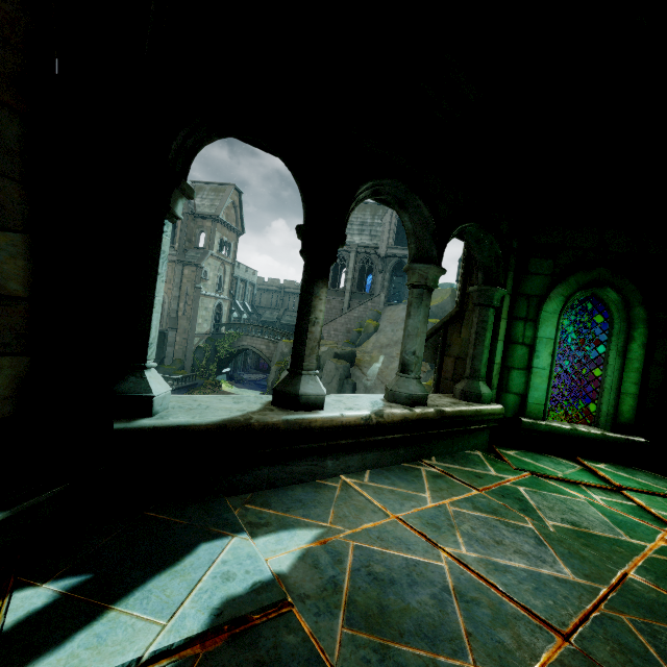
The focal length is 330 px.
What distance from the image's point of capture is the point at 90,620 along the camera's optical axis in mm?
1354

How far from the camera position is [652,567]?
2326 mm

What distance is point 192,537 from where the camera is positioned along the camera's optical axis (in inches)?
76.0

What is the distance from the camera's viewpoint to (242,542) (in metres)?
1.95

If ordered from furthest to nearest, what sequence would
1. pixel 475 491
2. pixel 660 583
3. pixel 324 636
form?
pixel 475 491 → pixel 660 583 → pixel 324 636

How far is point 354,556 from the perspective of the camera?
6.58 feet

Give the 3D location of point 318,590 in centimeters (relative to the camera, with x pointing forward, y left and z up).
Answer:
(171, 8, -131)

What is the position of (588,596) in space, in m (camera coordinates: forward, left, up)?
(1.92, -1.46, -1.51)

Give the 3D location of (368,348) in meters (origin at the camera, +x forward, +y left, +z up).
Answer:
(29.98, -3.14, -1.36)

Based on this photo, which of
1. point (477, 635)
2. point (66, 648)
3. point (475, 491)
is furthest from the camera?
point (475, 491)

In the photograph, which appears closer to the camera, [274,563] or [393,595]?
[393,595]

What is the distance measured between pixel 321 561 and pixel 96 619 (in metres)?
1.07

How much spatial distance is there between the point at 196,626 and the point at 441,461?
2.98 m

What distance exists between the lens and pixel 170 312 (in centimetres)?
3544

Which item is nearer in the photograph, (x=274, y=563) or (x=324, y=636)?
(x=324, y=636)

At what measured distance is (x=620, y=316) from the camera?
4.43m

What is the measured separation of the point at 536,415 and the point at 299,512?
3677 mm

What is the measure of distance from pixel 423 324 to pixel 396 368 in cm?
2340

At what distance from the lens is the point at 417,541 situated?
2236 mm

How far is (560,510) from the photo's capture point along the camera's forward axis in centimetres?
301

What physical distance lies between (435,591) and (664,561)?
1.97 meters

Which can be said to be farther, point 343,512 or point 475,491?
point 475,491

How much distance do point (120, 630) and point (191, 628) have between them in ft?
0.89
